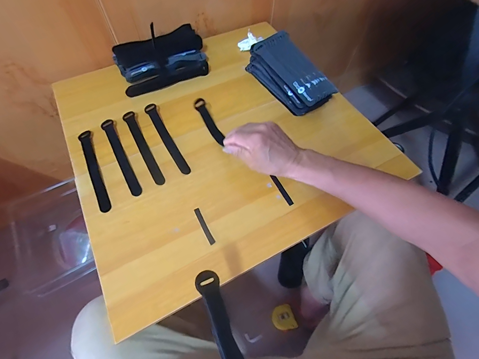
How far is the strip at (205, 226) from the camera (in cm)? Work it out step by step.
Opposite edges: (195, 208), (213, 244)
Actual size ≈ 6.8 cm
Apparent size = √((213 - 195)² + (244 - 208)²) = 40 px
Focal length ≈ 250 px
Depth = focal length · actual size / apparent size = 250 · 6.8 / 40 = 42.5 cm
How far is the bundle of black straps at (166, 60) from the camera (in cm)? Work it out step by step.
Opposite edges: (117, 67), (202, 41)
Actual size ≈ 21.4 cm
Apparent size = √((202 - 117)² + (67 - 41)²) = 89 px
Depth = focal length · actual size / apparent size = 250 · 21.4 / 89 = 60.1 cm
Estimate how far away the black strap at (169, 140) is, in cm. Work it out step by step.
Opposite edges: (148, 105), (186, 174)
Actual size ≈ 16.3 cm
Apparent size = √((186 - 148)² + (174 - 105)²) = 79 px
Depth = focal length · actual size / apparent size = 250 · 16.3 / 79 = 51.6 cm
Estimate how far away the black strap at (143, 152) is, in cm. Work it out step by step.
Opposite edges: (127, 112), (163, 184)
Actual size ≈ 16.2 cm
Apparent size = √((163 - 127)² + (184 - 112)²) = 80 px
Depth = focal length · actual size / apparent size = 250 · 16.2 / 80 = 50.6 cm
